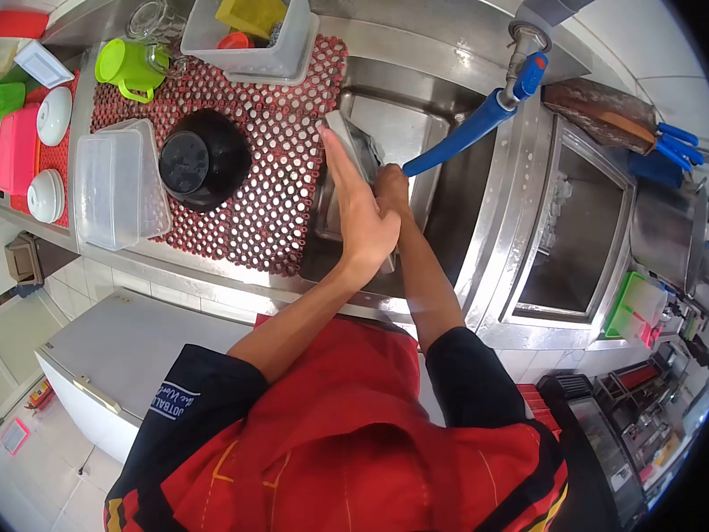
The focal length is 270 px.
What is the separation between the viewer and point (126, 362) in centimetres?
120.1

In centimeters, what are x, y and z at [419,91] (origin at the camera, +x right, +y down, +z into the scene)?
(15.2, -37.1, 48.9)

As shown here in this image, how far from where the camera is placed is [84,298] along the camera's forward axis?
4.668 feet

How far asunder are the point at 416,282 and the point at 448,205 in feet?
1.120

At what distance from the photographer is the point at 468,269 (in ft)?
1.605

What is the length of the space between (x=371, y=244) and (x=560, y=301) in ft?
2.062

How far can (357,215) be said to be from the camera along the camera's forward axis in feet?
0.931

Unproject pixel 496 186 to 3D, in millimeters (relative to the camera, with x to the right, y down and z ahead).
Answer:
(261, -138, 430)

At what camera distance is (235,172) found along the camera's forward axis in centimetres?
46.8

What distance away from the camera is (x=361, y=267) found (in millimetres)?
295

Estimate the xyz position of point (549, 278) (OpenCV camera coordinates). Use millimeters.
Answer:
(612, 50, 691)

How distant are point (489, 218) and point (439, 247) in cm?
24.6

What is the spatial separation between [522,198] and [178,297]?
1707mm

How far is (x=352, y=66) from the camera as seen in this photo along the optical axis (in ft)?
1.808

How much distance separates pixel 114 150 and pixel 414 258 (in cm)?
54.8

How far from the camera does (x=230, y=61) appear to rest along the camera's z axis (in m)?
0.244

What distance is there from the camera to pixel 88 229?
1.328ft
